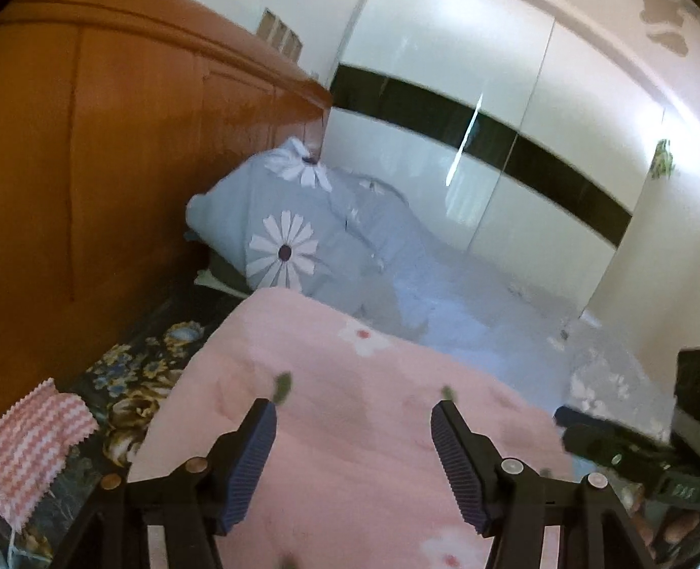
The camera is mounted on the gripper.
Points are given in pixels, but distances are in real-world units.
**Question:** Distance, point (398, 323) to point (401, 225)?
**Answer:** The distance separating point (398, 323) and point (401, 225) is roughly 22.1 in.

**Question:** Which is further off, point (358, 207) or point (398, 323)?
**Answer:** When point (358, 207) and point (398, 323) are compared by camera distance, the farther is point (358, 207).

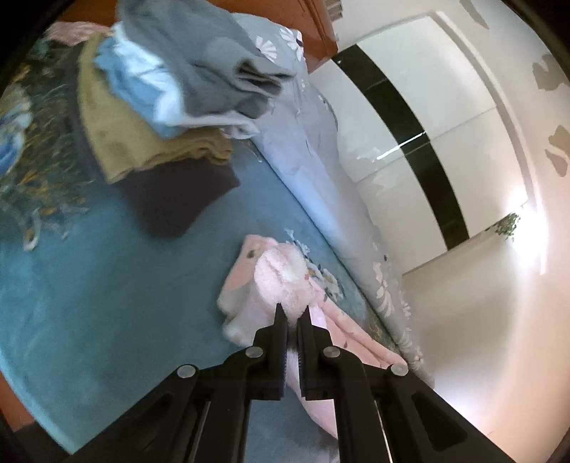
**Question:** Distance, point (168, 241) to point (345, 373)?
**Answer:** The distance separating point (168, 241) and point (345, 373) is roughly 9.3 in.

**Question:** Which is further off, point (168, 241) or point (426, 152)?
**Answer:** When point (168, 241) and point (426, 152) are compared by camera distance, the farther is point (426, 152).

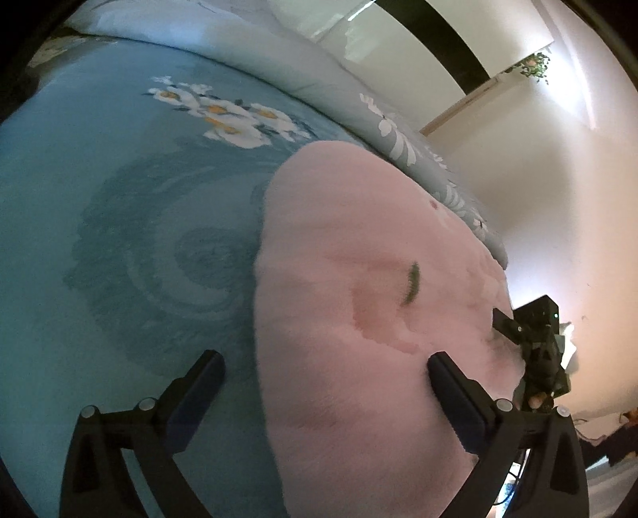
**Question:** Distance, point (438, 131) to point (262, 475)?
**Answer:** The distance separating point (438, 131) and point (262, 475) is roughly 143.4 in.

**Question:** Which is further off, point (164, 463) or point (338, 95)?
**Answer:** When point (164, 463) and point (338, 95) are compared by camera distance, the farther is point (338, 95).

